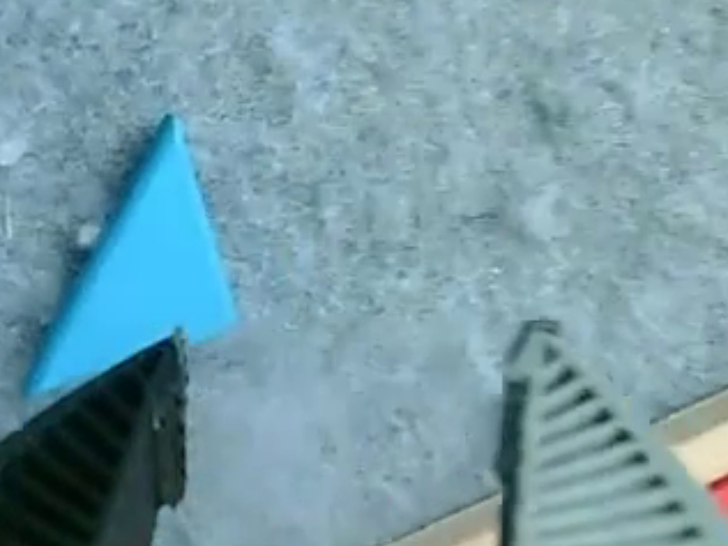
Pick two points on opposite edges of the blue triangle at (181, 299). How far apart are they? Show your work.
Real size ≈ 2.3 cm
Endpoints: (96, 253), (230, 326)
Size in pixels = sqrt((230 - 96)^2 + (326 - 253)^2) = 153 px
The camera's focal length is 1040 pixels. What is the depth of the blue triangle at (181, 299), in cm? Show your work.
Distance from the camera = focal length * real size / size in pixels = 1040 * 2.3 / 153 = 15.6 cm
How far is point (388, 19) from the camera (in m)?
0.162
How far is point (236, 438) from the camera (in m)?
0.171
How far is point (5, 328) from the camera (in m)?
0.162
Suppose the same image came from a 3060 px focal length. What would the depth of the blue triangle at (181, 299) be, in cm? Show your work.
Distance from the camera = focal length * real size / size in pixels = 3060 * 2.3 / 153 = 46.0 cm
